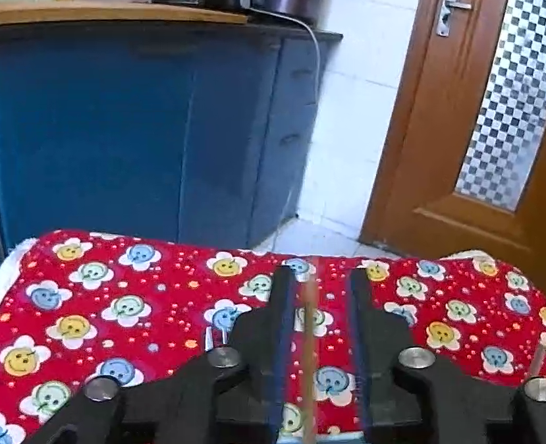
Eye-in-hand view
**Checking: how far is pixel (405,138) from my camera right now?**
about 141 cm

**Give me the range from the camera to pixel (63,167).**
about 61 cm

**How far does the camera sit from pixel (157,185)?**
about 86 cm

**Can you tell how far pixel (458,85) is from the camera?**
about 125 cm

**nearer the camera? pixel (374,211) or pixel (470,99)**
pixel (470,99)

